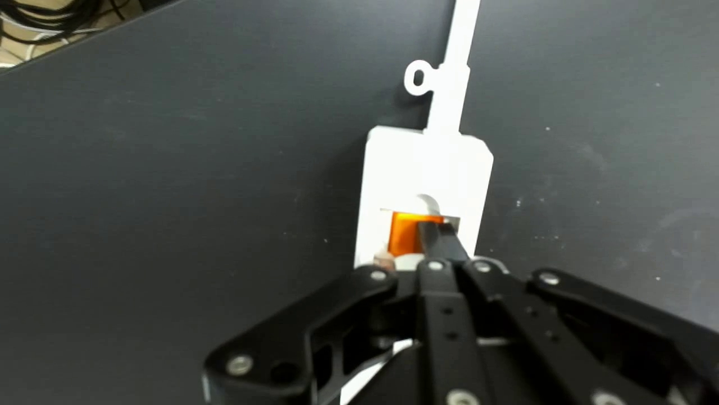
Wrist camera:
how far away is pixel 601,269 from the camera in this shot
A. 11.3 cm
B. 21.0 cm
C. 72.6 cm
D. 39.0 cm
B
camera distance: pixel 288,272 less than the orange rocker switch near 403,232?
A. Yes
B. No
B
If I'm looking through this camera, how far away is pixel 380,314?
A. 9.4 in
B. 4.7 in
B
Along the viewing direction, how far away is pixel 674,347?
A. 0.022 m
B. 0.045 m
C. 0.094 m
C
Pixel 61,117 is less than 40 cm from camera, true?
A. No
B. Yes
B
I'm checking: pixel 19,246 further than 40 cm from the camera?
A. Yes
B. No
B
